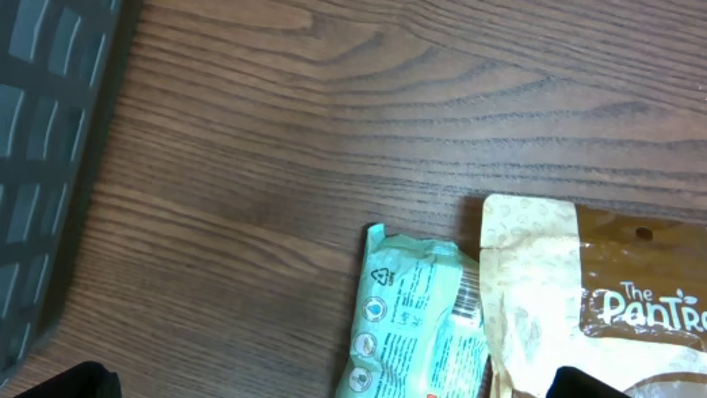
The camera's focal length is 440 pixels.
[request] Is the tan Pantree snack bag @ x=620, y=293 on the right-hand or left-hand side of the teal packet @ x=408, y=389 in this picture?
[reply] Right.
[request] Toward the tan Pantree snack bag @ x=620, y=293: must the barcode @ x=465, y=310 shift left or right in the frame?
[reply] Right.
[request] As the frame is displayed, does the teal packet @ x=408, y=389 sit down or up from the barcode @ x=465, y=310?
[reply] Down.
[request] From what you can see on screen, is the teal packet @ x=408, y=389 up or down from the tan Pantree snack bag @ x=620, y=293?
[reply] Down.
